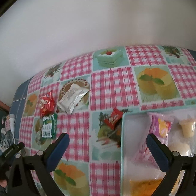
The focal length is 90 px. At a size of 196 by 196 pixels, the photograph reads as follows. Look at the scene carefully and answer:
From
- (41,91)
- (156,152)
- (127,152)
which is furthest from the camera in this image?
(41,91)

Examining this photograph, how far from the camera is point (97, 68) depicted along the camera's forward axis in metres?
0.284

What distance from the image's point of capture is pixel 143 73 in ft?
0.755

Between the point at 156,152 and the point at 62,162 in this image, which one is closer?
the point at 156,152

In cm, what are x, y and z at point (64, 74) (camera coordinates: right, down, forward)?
(-12.2, -8.8, 31.9)

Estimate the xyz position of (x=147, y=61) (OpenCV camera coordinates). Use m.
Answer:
(0.149, -0.116, 0.240)

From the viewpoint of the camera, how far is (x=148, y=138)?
0.087 meters

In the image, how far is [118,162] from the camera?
0.153 m

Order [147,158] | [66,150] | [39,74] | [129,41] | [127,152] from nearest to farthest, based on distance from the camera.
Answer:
[147,158] < [127,152] < [66,150] < [129,41] < [39,74]

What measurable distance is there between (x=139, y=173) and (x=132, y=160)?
0.034 meters

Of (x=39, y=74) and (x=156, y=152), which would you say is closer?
(x=156, y=152)

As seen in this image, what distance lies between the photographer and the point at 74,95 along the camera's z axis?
245 mm

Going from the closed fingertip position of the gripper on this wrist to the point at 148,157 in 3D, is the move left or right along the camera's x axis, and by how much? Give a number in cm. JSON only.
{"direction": "right", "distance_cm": 6.8}

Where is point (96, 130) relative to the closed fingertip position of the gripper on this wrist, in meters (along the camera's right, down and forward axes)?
(-0.017, 0.024, 0.076)

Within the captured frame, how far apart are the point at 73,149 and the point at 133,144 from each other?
5.56 inches

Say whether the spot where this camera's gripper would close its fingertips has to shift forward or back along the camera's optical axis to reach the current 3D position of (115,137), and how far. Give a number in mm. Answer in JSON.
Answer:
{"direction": "forward", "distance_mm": 56}

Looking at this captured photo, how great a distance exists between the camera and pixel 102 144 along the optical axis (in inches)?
7.15

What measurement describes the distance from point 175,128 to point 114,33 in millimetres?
346

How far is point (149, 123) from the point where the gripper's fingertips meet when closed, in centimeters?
7.7

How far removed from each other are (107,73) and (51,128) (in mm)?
218

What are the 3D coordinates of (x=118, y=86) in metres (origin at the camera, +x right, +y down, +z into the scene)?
(0.053, -0.030, 0.236)

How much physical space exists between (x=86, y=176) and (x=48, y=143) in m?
0.145

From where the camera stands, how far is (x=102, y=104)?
8.93 inches

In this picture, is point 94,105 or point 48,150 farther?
point 94,105

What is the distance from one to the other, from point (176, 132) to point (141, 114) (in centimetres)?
9.5

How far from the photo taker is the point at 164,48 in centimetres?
24.4

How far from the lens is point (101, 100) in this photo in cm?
23.3
